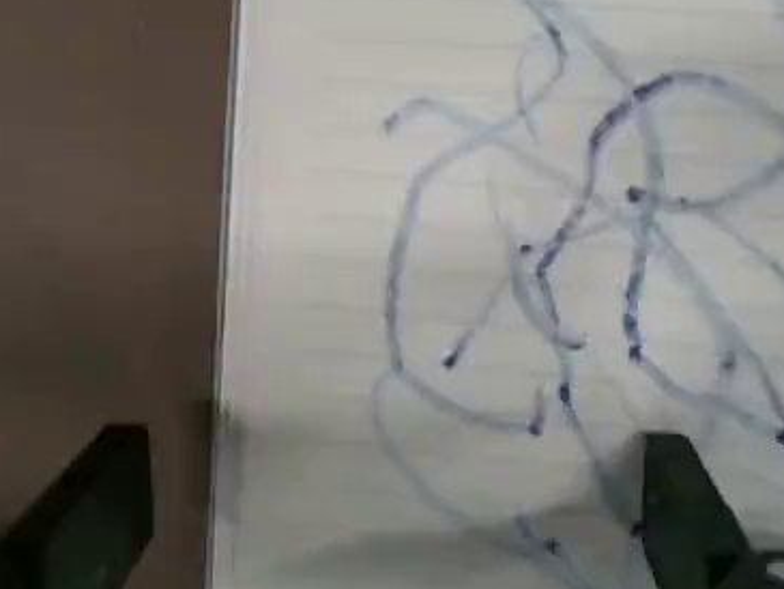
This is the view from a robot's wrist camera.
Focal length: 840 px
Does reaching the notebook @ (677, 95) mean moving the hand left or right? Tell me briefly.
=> Right, I think.
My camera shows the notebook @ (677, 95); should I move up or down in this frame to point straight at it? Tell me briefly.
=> Go up.
